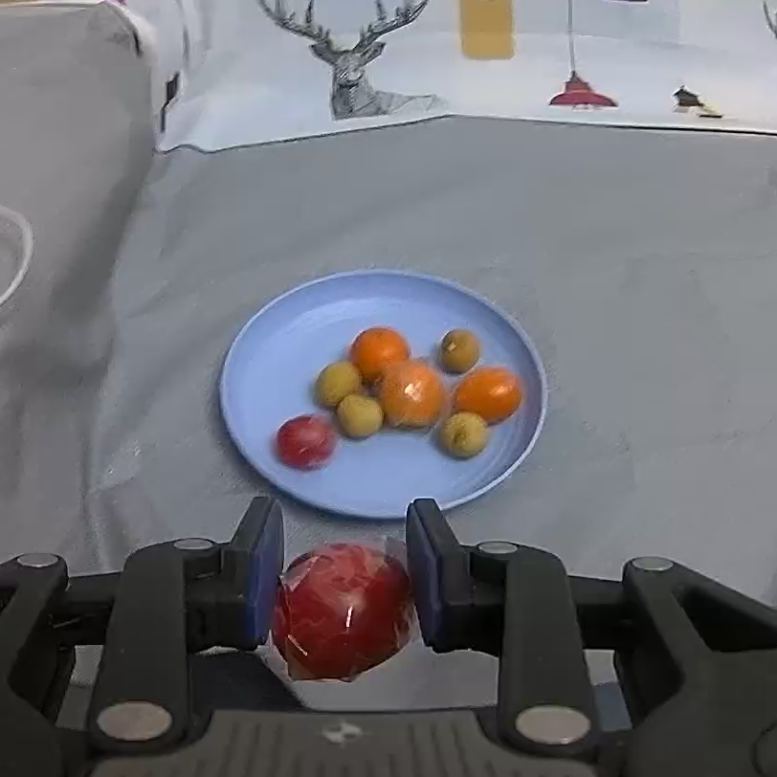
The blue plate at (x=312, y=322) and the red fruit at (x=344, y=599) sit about 370 millimetres from each other.
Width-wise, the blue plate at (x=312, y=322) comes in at 199 millimetres.
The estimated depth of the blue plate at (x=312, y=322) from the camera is 487 millimetres.
